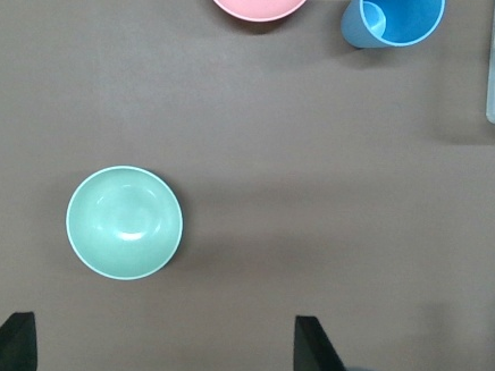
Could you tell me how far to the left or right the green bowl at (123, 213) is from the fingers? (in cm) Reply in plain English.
Best guess: 8.1cm to the left.
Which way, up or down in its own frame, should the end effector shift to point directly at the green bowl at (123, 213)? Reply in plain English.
It's down in the gripper's frame.
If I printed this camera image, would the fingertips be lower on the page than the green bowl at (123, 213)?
Yes.
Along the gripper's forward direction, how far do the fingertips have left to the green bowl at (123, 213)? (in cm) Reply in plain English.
39.3cm more.
